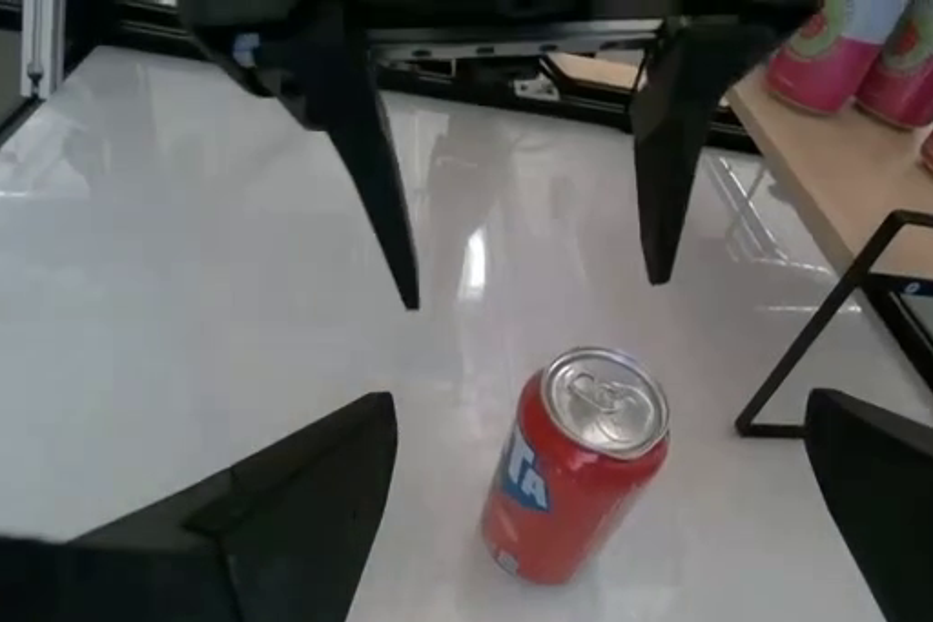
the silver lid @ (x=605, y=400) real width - 0.050 m.
